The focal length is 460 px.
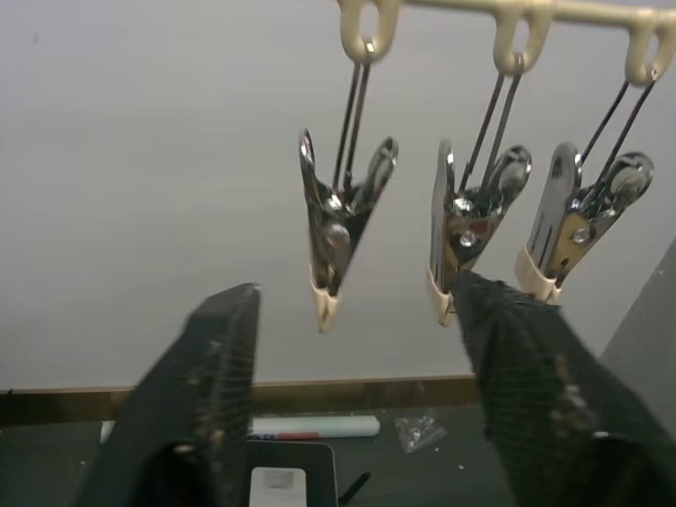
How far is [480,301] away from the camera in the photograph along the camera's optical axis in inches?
3.52

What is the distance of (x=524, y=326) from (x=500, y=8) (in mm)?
124

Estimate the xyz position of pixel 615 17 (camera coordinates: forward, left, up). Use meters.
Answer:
(0.156, -0.092, 0.079)

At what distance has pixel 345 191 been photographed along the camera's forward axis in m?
0.19

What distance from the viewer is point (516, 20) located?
0.522ft

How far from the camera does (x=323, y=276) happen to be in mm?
205

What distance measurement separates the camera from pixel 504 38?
164 mm

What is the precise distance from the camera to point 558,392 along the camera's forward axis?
6.5cm

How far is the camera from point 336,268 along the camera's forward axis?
0.20 metres

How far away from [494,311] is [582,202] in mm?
167

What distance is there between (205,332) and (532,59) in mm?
167

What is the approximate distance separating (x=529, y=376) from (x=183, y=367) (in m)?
0.05

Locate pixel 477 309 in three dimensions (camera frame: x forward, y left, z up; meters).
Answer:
(0.090, -0.027, -0.011)

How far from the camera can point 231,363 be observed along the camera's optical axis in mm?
73

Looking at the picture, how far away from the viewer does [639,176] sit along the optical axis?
0.20 meters

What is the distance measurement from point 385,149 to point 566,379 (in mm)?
127

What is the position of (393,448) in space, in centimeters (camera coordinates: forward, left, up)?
(107.1, -12.8, -45.2)

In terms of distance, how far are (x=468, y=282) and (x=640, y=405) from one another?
0.135 feet
